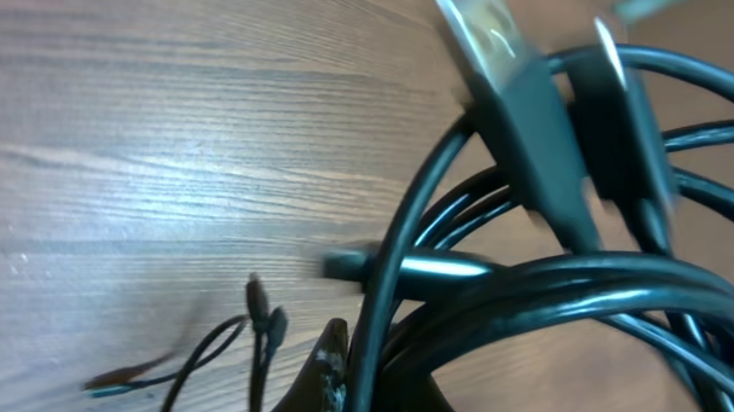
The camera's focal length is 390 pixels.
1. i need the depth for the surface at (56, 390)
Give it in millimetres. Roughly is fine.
around 295 mm
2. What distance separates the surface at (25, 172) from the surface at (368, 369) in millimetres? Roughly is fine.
around 348 mm
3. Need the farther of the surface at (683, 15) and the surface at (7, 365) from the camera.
the surface at (683, 15)
